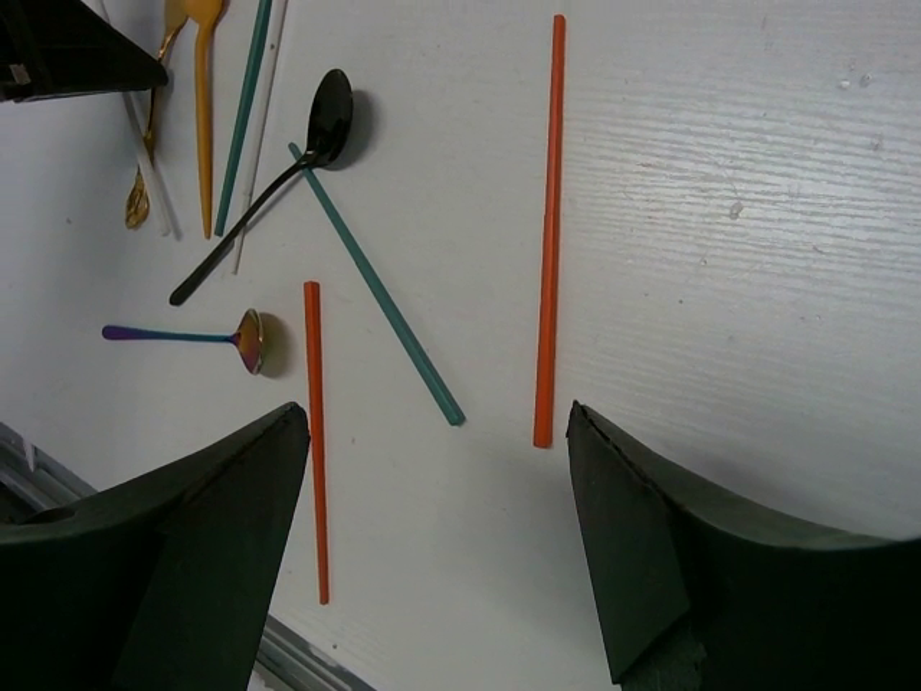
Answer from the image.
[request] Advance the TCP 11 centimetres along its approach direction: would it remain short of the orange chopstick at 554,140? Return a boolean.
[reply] true
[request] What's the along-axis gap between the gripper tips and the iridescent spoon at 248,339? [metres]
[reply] 0.137 metres
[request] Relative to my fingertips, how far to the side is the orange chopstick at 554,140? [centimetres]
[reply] right by 4.7 centimetres
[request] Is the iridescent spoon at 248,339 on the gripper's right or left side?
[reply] left
